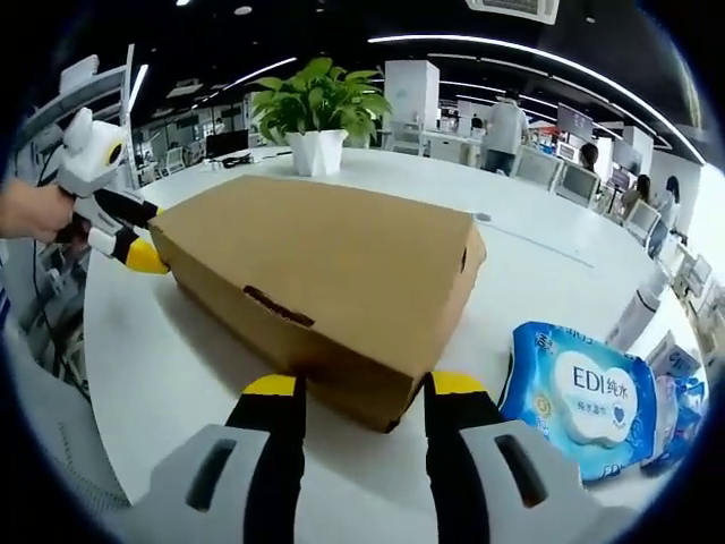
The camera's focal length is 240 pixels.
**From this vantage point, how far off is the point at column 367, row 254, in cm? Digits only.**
11.7

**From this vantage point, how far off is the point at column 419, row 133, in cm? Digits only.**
272.6

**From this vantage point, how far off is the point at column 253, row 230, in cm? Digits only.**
13.9

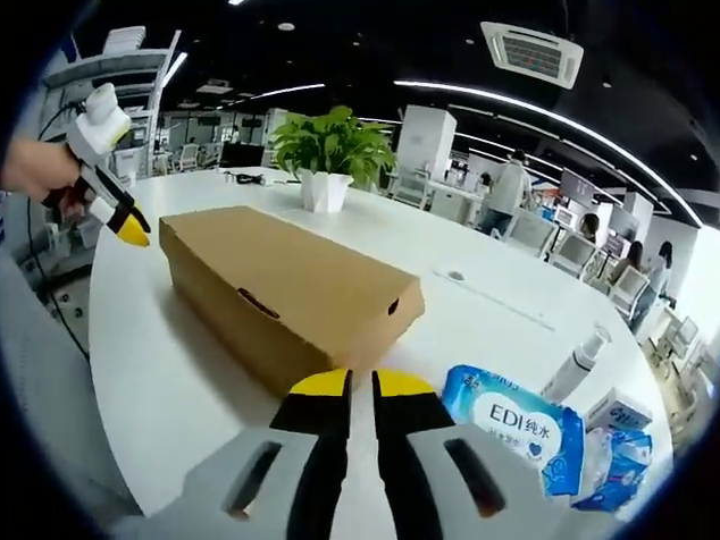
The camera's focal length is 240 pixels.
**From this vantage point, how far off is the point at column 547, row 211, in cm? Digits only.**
382.2

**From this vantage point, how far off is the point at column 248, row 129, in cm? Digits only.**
548.4

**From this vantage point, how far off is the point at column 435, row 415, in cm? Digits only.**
7.0

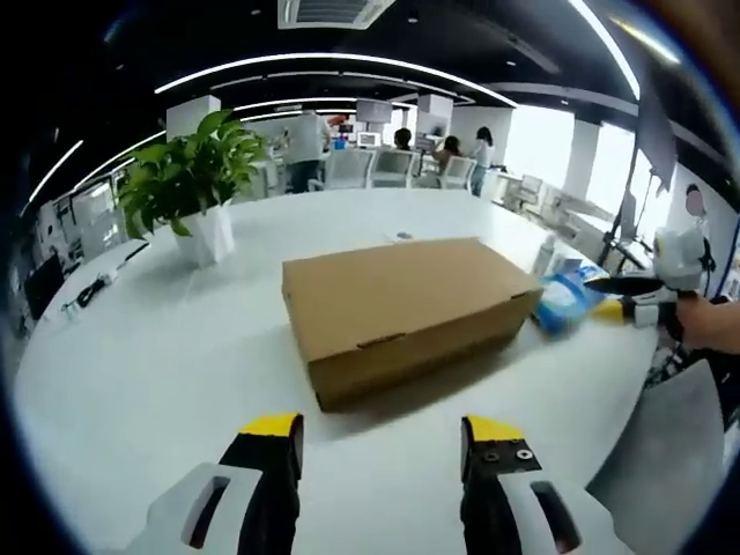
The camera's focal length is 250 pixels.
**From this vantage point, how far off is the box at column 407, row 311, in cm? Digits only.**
22.0

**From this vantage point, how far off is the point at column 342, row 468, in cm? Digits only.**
18.3

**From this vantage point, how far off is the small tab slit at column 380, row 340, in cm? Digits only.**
19.2

